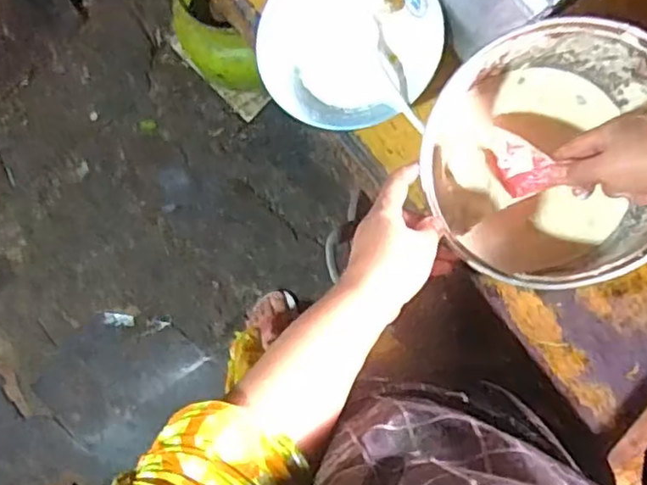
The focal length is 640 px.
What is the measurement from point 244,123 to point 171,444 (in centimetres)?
100.2

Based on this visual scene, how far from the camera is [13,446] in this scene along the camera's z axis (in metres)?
1.248

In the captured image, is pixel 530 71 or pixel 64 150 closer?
pixel 530 71

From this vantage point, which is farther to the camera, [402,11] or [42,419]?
[42,419]

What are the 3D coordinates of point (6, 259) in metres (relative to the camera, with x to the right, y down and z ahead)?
(-0.676, 0.036, 1.279)

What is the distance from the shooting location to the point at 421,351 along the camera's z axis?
890 mm

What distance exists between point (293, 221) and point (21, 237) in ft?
1.897

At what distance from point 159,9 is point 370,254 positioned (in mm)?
1044

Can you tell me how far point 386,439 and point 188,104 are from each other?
42.02 inches

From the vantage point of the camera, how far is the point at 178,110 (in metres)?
1.311

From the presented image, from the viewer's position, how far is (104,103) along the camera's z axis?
4.327 ft

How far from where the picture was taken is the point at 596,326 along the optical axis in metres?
0.631

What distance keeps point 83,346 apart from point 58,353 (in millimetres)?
54

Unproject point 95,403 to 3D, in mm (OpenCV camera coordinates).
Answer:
(-482, 337, 1267)

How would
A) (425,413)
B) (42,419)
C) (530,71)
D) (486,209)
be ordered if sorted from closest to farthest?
(425,413) → (486,209) → (530,71) → (42,419)

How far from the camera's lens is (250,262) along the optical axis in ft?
4.196

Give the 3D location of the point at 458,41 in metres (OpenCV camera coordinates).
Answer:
(0.117, -0.180, 0.619)

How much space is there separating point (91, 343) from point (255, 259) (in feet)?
1.284

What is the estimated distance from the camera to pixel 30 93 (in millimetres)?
1320

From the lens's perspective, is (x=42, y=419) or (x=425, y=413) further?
(x=42, y=419)

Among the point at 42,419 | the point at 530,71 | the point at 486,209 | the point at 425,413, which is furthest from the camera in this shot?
the point at 42,419

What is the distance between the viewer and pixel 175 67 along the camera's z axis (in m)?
1.304

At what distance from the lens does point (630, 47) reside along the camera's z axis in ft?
1.766
